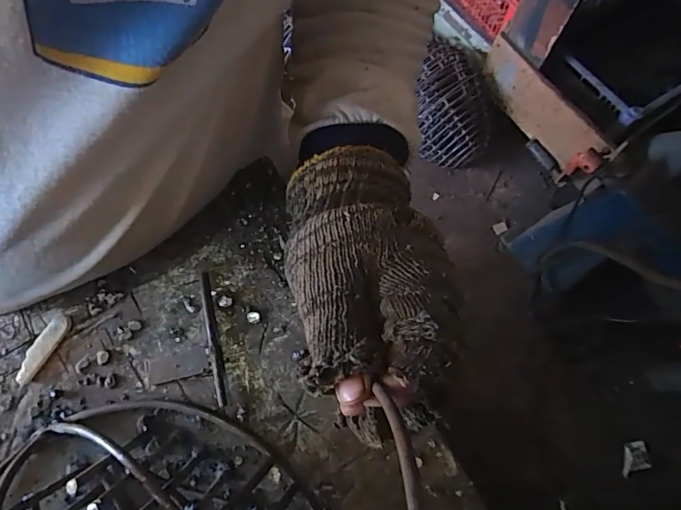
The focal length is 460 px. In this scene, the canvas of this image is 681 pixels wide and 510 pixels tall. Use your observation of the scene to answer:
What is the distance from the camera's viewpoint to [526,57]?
1.053m

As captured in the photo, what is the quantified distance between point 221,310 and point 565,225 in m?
0.926

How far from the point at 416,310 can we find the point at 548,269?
1.033 meters

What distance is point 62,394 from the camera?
0.967ft

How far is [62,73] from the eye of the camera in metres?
0.177

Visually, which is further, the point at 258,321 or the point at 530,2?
the point at 530,2

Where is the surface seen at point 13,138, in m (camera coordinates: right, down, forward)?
(-0.135, -0.048, 0.190)

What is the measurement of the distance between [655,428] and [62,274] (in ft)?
4.644

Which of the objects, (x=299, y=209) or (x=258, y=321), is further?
(x=258, y=321)

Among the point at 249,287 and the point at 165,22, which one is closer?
the point at 165,22

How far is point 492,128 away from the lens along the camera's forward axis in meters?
1.205

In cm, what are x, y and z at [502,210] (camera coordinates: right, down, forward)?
(45.4, -12.4, 128.0)

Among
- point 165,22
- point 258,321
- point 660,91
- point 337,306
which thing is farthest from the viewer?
point 660,91

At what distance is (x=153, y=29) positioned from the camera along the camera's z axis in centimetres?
17.2

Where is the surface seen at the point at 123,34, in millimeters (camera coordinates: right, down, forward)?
(-81, -83, 171)

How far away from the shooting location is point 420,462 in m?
0.275

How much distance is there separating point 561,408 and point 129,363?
4.286 feet

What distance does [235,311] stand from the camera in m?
0.300

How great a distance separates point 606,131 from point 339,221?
3.492 ft

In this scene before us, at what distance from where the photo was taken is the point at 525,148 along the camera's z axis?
1.228m

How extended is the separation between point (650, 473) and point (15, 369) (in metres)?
1.409

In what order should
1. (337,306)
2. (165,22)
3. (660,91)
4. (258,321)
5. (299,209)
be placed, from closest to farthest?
1. (165,22)
2. (337,306)
3. (299,209)
4. (258,321)
5. (660,91)

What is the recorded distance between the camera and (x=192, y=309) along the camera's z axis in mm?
302
